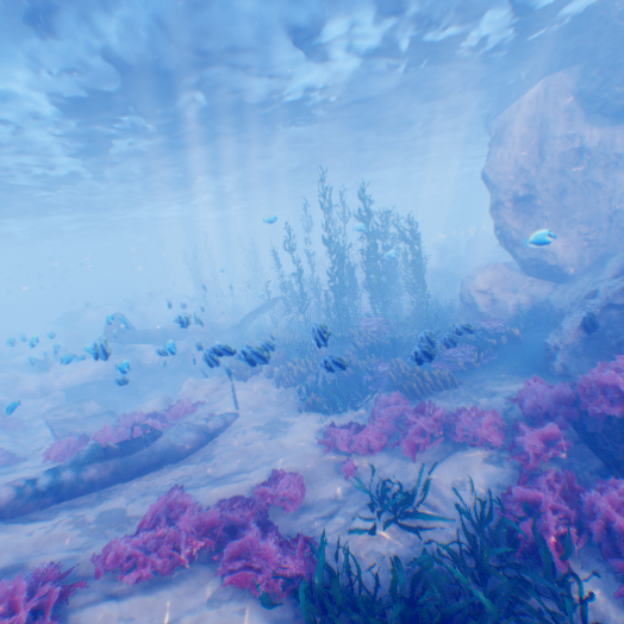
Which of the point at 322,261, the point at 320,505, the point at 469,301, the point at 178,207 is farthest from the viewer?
the point at 322,261

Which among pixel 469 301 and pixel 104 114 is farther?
pixel 104 114

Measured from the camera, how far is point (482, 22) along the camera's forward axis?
47.6 feet

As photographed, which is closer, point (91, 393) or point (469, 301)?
point (469, 301)

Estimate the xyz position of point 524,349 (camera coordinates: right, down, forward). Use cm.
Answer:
(665, 117, 1190)

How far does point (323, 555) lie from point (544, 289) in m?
13.0

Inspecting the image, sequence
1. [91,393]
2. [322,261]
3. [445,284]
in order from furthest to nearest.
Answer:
[322,261] → [445,284] → [91,393]

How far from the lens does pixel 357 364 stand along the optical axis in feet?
46.4

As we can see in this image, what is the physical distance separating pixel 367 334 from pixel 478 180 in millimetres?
56228

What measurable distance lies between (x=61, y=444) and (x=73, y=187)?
926 inches

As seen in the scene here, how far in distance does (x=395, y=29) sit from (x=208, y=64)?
7172 millimetres

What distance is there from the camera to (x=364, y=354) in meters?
14.4

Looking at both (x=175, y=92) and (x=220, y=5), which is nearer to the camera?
(x=220, y=5)

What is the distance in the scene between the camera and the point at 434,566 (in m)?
5.92

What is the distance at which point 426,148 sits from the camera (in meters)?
33.6

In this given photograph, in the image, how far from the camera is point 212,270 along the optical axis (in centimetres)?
4054

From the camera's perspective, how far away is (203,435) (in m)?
11.6

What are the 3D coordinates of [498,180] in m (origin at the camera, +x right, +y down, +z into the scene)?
(7.59, -5.37, 15.40)

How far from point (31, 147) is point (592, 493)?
84.3 ft

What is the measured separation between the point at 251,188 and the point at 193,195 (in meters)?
5.82

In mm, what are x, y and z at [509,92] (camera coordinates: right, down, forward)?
(11329, -12646, 21670)

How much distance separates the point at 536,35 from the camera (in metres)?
16.2

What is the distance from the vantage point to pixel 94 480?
8967 millimetres
